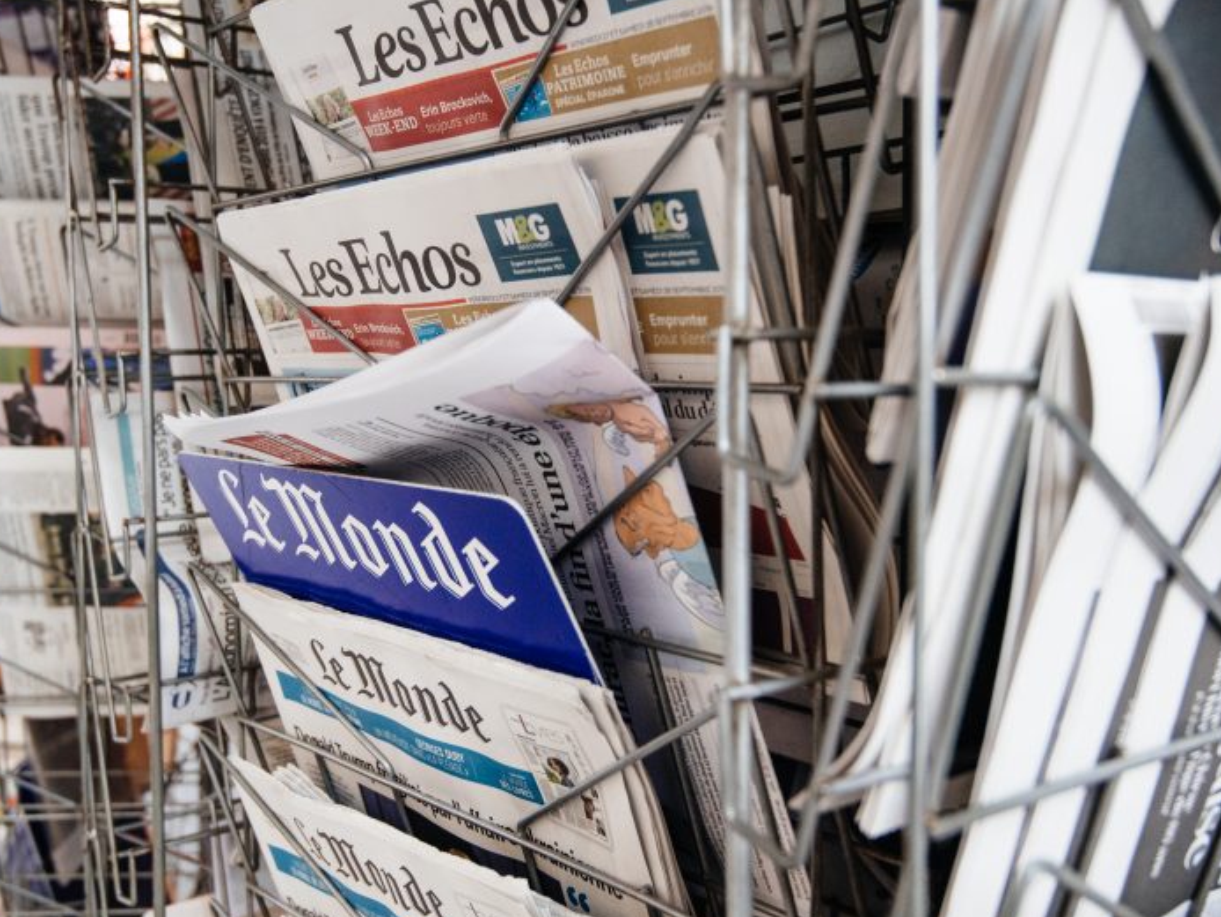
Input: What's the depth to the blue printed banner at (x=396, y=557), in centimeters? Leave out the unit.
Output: 80.1
